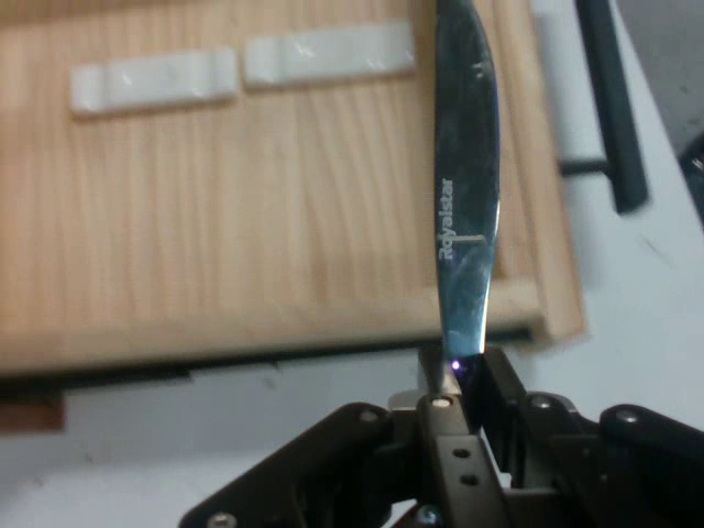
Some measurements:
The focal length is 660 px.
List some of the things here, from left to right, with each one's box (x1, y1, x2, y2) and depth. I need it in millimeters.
1. wooden drawer: [0, 0, 583, 376]; 422 mm
2. white rectangular block: [72, 48, 239, 114]; 443 mm
3. white rectangular block: [245, 20, 415, 88]; 432 mm

